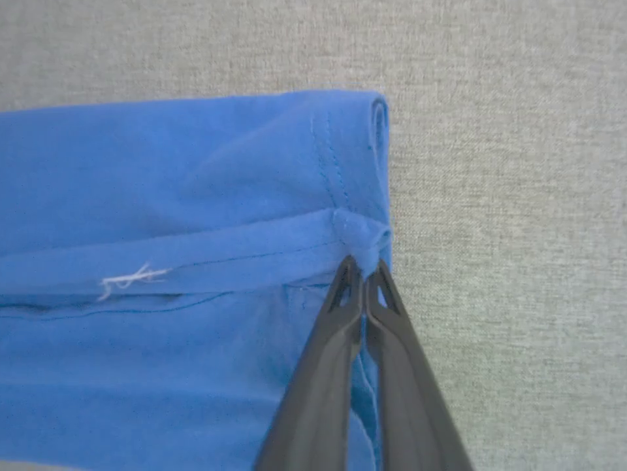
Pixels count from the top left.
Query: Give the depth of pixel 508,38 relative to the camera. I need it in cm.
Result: I'd estimate 10.8 cm.
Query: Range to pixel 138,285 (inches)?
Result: Estimated at 4.6 in.
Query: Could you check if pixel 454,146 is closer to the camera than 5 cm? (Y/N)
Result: N
